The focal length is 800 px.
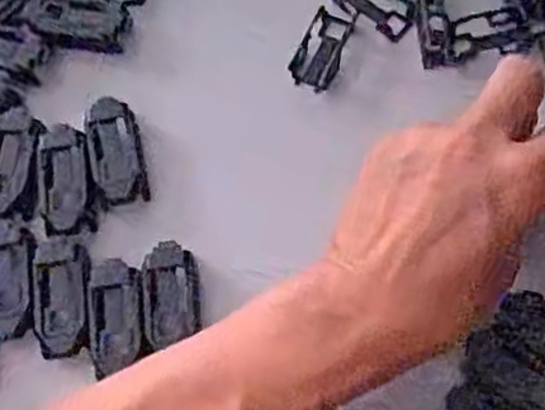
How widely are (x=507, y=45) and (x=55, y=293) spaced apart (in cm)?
23.3

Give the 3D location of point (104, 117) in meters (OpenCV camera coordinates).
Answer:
(-0.075, -0.039, 0.367)

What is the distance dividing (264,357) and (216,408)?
0.023 meters

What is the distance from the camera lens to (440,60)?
37.6 cm

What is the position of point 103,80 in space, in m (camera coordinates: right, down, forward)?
(-0.077, -0.057, 0.374)

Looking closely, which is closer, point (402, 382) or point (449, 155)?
point (449, 155)

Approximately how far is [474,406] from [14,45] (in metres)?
0.262

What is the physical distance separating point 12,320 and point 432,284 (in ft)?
0.575

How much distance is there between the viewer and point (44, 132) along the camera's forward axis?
1.194ft

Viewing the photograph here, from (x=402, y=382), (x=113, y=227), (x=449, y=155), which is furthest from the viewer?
(x=113, y=227)

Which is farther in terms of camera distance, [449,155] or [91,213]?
[91,213]

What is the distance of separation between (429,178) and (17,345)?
0.182 m

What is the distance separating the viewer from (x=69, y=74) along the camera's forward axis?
37.6cm

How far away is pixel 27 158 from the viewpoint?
1.183 feet

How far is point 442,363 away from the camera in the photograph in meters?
0.312

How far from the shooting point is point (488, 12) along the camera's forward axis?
378 mm

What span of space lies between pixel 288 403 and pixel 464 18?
8.12 inches

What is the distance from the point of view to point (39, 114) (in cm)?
36.8

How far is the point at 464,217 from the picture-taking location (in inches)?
10.49

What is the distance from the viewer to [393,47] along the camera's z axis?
38.1 cm

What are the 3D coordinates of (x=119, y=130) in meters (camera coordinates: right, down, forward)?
(-0.068, -0.033, 0.363)

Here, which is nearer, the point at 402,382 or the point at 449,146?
the point at 449,146

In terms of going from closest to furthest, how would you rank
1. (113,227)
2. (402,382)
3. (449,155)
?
(449,155) → (402,382) → (113,227)
